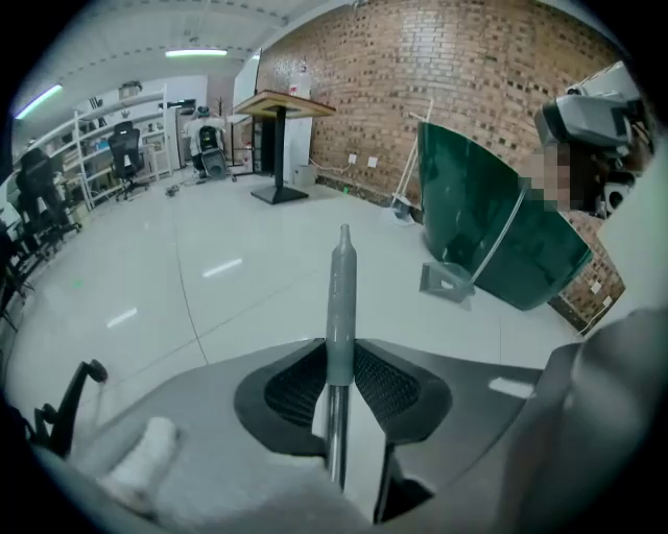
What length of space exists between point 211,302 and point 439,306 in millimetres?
840

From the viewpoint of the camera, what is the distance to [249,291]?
1.610 ft

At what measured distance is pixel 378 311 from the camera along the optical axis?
50.9 centimetres

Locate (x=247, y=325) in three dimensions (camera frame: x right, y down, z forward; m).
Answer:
(-0.253, 0.181, 0.397)

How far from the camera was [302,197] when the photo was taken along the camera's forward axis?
1298mm

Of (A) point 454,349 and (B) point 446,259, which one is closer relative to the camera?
(A) point 454,349

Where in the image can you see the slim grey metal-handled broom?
(342, 282)

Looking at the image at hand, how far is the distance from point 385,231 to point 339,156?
111.3 centimetres

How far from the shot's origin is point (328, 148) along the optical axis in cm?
157.5

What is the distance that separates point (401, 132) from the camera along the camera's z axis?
1046mm

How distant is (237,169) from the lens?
2224 mm

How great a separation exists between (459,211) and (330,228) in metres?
0.684

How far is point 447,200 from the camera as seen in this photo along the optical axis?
606mm

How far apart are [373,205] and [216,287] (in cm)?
141.0

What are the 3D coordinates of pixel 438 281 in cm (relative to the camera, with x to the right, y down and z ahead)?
(48.9, 8.8, 66.9)

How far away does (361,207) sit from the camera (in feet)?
4.512

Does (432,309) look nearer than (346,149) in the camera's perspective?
Yes

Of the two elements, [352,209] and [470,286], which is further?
[352,209]
